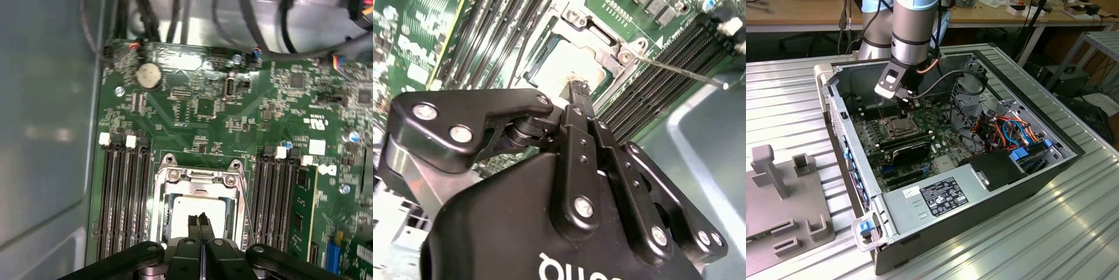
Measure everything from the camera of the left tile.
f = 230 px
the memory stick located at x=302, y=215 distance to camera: 0.171m.
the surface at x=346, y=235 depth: 0.187m.
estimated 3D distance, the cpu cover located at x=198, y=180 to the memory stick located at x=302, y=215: 0.082m.
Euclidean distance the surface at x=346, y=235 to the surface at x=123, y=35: 0.256m.
